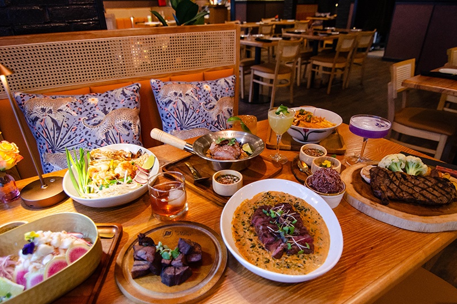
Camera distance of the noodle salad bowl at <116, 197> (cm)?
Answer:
77.1 centimetres or so.
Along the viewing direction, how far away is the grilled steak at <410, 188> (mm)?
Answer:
Approximately 796 millimetres.
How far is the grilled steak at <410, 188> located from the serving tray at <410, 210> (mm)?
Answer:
About 61 millimetres.
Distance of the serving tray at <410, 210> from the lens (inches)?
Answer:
Approximately 30.0 inches.
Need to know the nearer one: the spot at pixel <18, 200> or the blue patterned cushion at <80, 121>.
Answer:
Closer: the spot at pixel <18, 200>
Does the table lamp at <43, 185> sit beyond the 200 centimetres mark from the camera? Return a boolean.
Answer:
False
